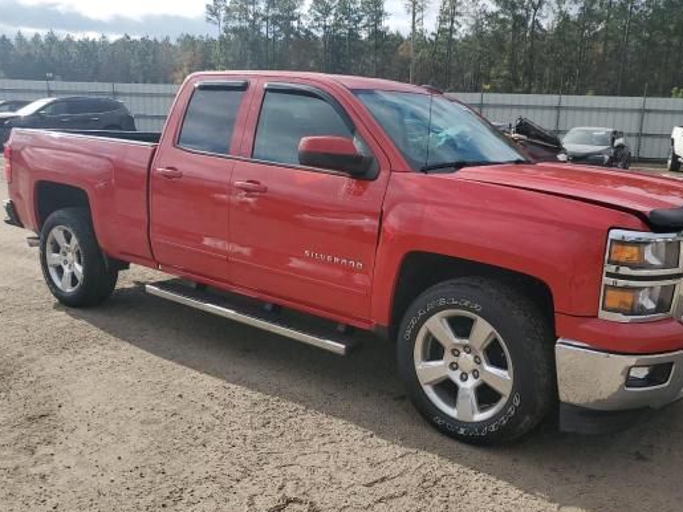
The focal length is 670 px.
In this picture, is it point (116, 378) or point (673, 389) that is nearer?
point (673, 389)

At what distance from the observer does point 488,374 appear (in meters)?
3.41

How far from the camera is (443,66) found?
2521 inches

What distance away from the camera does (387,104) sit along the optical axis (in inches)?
165

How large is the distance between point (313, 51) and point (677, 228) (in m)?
72.0

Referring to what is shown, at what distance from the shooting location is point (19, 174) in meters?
5.94

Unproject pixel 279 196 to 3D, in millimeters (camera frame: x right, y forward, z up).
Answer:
(-379, 4131, 361)

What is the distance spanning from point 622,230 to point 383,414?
1743 millimetres

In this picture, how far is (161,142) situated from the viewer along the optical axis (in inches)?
195

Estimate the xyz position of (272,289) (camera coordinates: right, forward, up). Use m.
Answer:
(-0.44, 4.31, -0.21)

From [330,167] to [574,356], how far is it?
5.29 feet

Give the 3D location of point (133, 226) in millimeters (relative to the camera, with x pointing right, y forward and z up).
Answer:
(-1541, 5072, 222)

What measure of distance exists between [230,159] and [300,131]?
0.55 metres

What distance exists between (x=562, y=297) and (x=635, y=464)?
1050 millimetres

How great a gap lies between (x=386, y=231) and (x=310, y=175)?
0.66m

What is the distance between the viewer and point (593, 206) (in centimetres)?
308

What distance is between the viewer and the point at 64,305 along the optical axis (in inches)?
228

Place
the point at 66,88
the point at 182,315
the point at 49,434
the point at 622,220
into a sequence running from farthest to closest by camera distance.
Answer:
the point at 66,88 > the point at 182,315 > the point at 49,434 > the point at 622,220

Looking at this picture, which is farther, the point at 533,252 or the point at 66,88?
the point at 66,88

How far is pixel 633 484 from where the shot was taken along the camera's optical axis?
3.21 metres

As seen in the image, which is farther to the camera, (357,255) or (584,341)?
(357,255)

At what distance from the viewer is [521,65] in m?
62.4

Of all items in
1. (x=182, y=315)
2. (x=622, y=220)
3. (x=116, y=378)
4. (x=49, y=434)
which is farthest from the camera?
(x=182, y=315)
